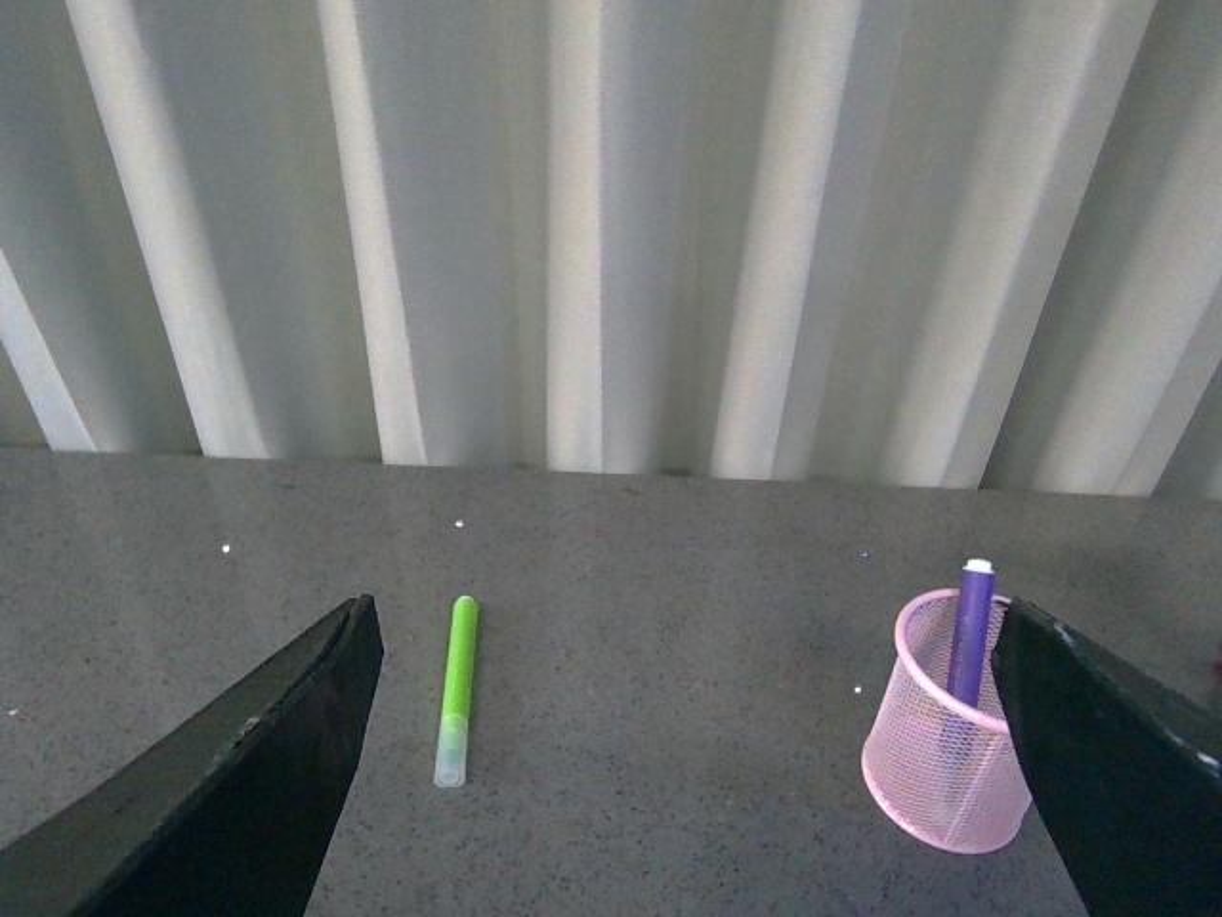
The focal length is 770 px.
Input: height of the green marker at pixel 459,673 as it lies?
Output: 1.5cm.
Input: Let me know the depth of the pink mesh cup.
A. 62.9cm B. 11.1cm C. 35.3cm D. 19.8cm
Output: C
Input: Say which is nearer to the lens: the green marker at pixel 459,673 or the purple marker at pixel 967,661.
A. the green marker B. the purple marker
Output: B
